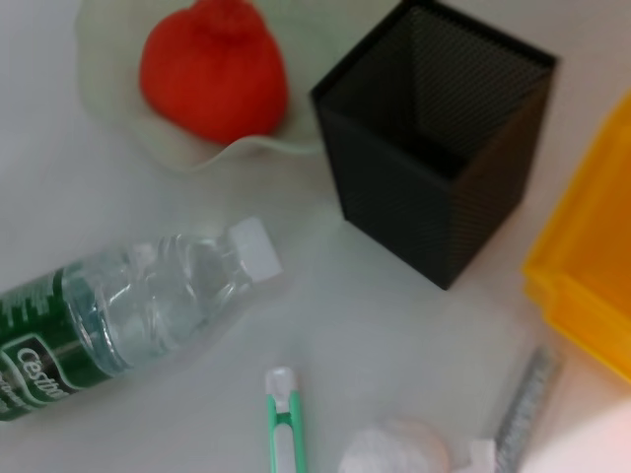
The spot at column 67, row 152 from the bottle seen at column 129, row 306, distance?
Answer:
6.6 in
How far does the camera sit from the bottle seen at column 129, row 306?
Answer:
11.1 in
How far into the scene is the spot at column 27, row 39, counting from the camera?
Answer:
18.3 in
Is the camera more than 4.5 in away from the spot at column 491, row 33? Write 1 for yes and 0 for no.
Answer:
1
